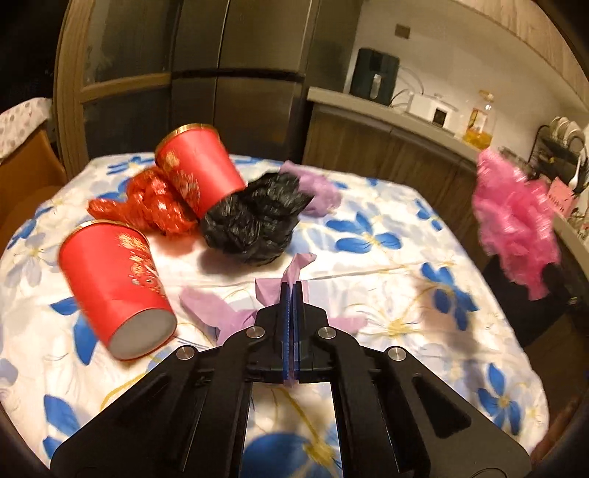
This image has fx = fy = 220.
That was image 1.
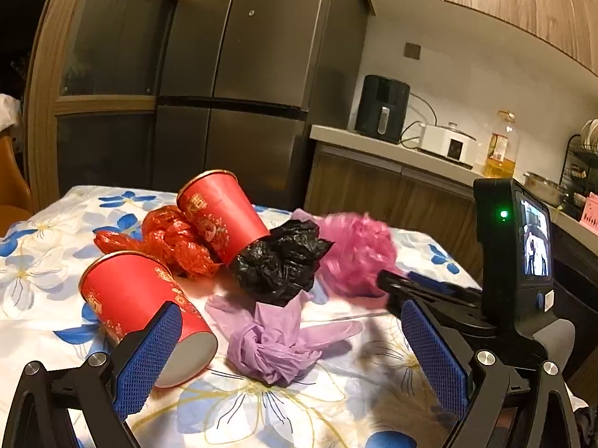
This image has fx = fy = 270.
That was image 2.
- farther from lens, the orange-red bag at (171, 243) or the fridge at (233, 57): The fridge
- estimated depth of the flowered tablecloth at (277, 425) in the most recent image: 0.132m
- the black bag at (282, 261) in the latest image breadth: 0.058m
